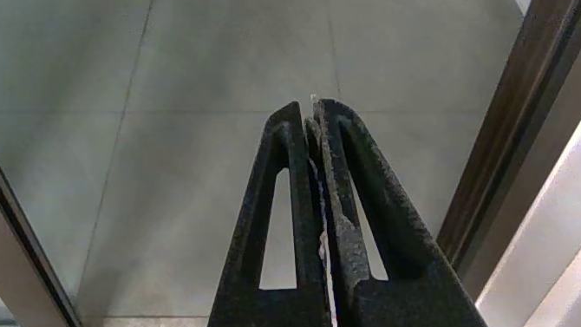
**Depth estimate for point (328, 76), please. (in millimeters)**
About 1474 millimeters.

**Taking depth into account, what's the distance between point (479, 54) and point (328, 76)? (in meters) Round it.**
My estimate is 0.44 meters.

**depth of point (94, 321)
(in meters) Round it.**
I'd say 1.07 meters.

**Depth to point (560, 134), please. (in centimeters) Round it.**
Looks like 51 centimeters.

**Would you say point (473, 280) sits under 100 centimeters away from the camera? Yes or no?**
Yes

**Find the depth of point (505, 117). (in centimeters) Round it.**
59 centimeters from the camera.

